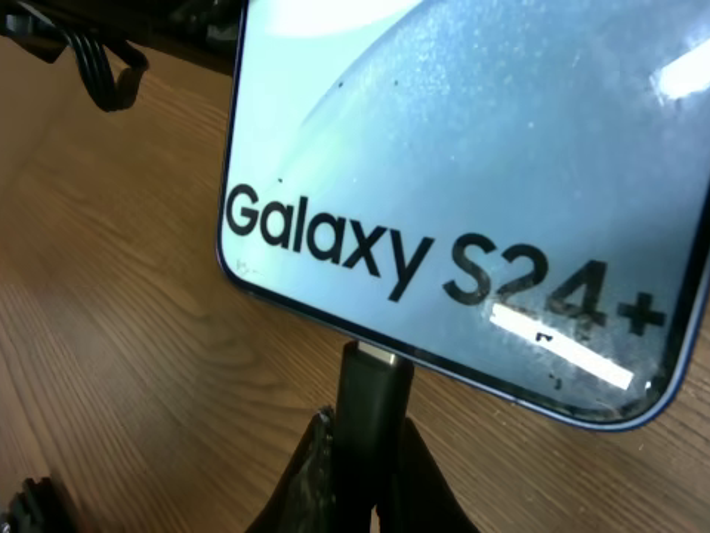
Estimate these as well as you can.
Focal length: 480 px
(1) Give me the range from the camera to pixel (383,375). Tell me briefly.
Solution: It's roughly 0.074 m from the lens.
(2) Find the distance between pixel (68,394) and pixel (8,387). Tell me briefly.
Solution: Somewhere around 0.113 m.
(3) If you stretched a string from pixel (275,91) straight to pixel (258,327), how long would it be? Tell me briefly.
Solution: Straight line: 0.315 m.
(4) Let me know the depth of pixel (258,327). Tell me briefly.
Solution: Estimated at 0.378 m.
